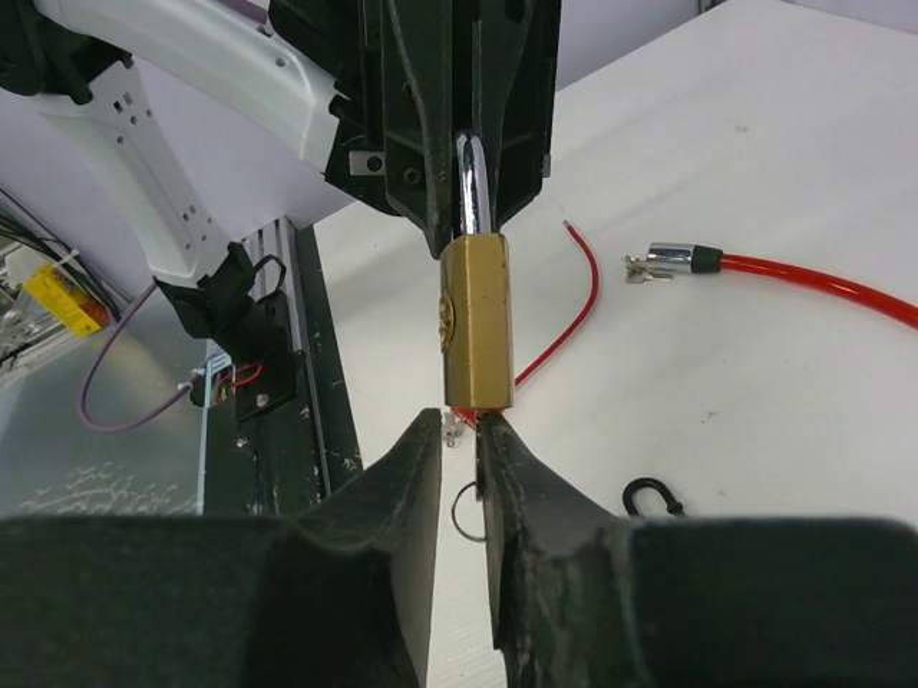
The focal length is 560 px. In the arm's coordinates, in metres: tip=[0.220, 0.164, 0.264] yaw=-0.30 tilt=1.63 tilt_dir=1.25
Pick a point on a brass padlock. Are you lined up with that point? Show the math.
Brass padlock: at (476, 340)
Going straight down, the gripper lands at: (461, 420)
Error right in the picture ≈ 0.016 m
Error up in the picture ≈ -0.004 m
Picture right, in the arm's axes = (cos(yaw), sin(yaw)) = (cos(-0.30), sin(-0.30)) = (0.955, -0.296)
Picture up, in the arm's axes = (-sin(yaw), cos(yaw)) = (0.296, 0.955)
Move = error right × picture right + error up × picture up = 0.016 × (0.955, -0.296) + (-0.004) × (0.296, 0.955) = (0.014, -0.009) m
Target = tip + move = (0.220, 0.164) + (0.014, -0.009) = (0.234, 0.155) m
Distance to move = √(0.014² + (-0.009)²) = 0.017 m
Lined up (within 0.02 m)? 0.017 < 0.02, so yes
